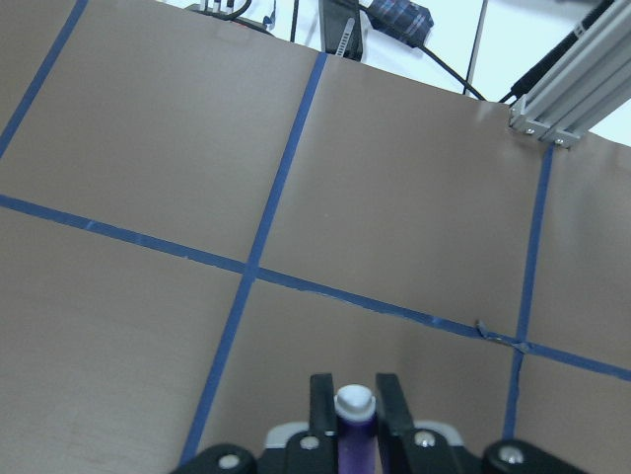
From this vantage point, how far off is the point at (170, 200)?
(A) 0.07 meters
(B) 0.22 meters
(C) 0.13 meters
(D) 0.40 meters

(D)

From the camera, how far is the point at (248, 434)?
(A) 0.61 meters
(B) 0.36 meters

(B)

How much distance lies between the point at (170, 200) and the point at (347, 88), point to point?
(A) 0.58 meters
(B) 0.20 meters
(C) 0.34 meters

(B)

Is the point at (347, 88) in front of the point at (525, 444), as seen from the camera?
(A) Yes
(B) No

(B)

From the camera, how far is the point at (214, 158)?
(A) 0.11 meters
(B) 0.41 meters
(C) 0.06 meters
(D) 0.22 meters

(B)

